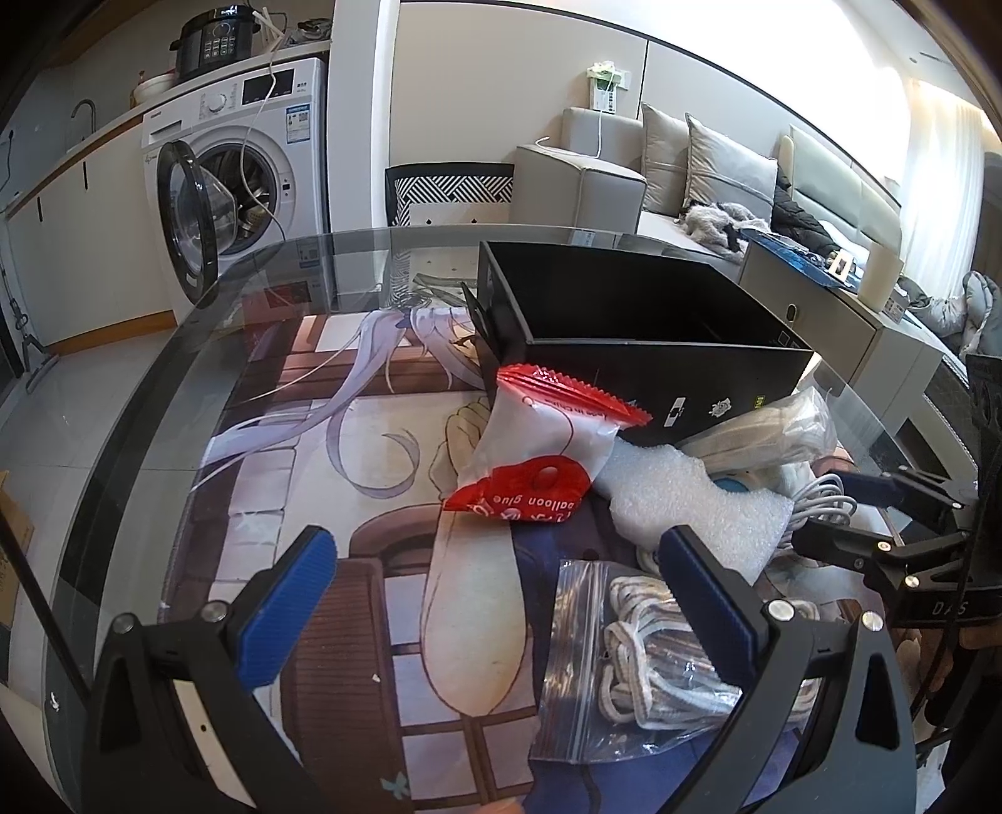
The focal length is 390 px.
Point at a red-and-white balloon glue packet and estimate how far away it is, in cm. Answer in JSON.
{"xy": [551, 431], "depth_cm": 12.8}
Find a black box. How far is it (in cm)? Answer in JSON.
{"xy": [687, 374], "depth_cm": 15.6}
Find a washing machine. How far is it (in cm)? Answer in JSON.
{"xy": [280, 125], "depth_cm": 66.9}
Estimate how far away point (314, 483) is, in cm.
16.8
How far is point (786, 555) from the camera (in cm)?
14.9
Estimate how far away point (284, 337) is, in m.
0.257
